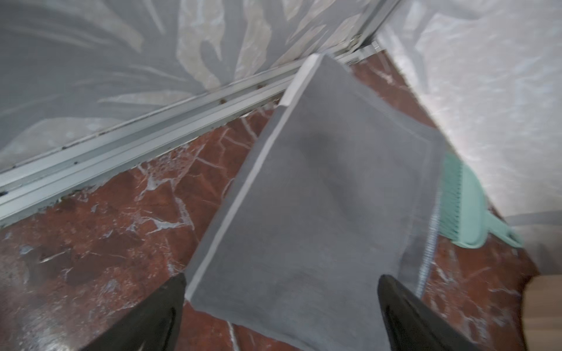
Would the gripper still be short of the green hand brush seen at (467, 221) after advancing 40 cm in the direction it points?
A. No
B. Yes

A

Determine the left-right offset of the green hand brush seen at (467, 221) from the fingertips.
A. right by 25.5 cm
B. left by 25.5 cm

A

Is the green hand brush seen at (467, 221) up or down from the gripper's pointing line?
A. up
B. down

B

